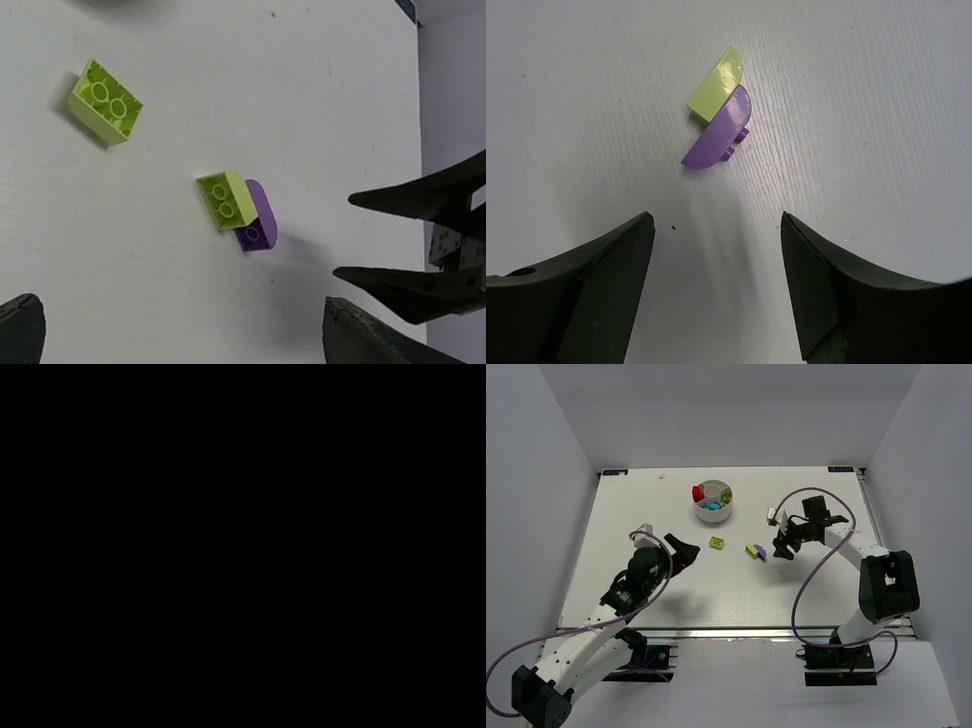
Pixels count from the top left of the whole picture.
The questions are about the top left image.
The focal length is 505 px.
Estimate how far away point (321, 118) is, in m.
0.56
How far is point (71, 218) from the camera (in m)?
0.33
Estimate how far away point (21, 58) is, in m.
0.31
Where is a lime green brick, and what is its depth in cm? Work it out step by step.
Location: (107, 101)
Opposite edges: (77, 81), (131, 128)
Span in pixels = √((131 - 77)² + (128 - 81)²) = 72 px
Actual span ≈ 4.5 cm
Distance from the camera = focal length · actual span / span in pixels = 505 · 4.5 / 72 = 31.6 cm
